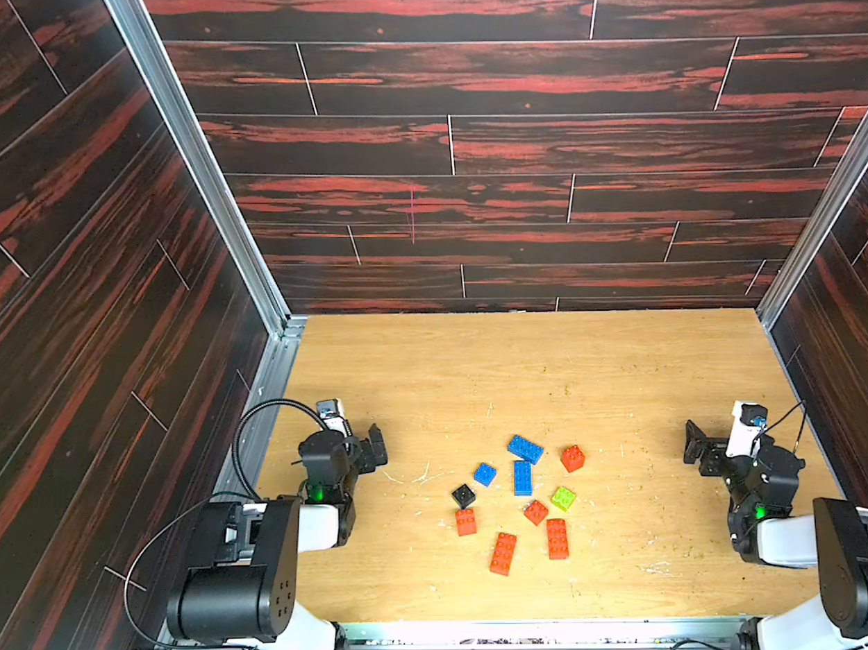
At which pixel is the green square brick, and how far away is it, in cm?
(562, 497), 92.6 cm
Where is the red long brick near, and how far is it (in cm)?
(500, 562), 85.3 cm
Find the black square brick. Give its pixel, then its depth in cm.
(463, 494), 92.4 cm
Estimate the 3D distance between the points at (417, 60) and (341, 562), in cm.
83.2
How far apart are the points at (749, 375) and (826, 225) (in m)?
0.34
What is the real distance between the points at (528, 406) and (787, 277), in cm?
64.4
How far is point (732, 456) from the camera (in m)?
0.82
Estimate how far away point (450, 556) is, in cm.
87.8
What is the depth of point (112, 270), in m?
0.73
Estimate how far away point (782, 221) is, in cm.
105.1
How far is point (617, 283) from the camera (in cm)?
118.6
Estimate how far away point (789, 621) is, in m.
0.60
